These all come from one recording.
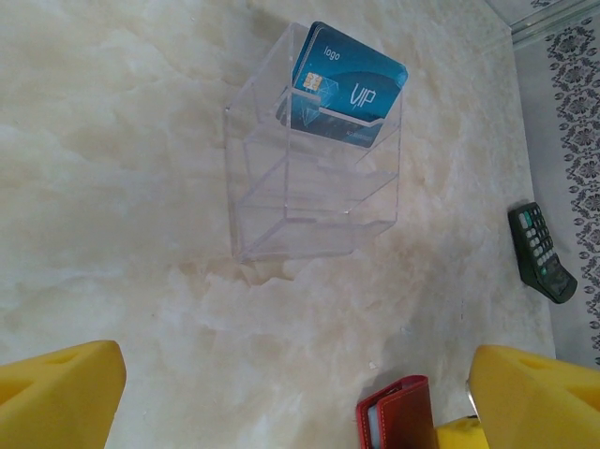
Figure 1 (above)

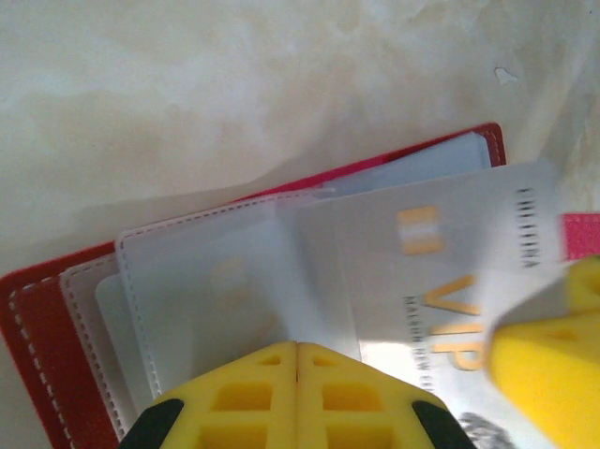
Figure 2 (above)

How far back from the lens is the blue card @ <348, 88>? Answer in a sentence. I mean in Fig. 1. The distance from the camera to the blue card @ <348, 88> is 221 mm.
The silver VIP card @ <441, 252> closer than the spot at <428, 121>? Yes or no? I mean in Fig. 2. Yes.
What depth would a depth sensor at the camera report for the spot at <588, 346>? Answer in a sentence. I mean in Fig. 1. The z-distance from the camera to the spot at <588, 346> is 624 mm.
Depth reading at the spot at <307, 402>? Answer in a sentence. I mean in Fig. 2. The spot at <307, 402> lies at roughly 63 mm from the camera.
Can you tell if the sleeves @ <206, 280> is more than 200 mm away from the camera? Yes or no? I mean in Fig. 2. No.
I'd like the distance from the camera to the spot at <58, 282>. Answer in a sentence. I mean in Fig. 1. The range from the camera to the spot at <58, 282> is 157 mm.
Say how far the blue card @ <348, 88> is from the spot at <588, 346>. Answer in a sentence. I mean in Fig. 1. Going straight from the blue card @ <348, 88> to the spot at <588, 346> covers 684 mm.
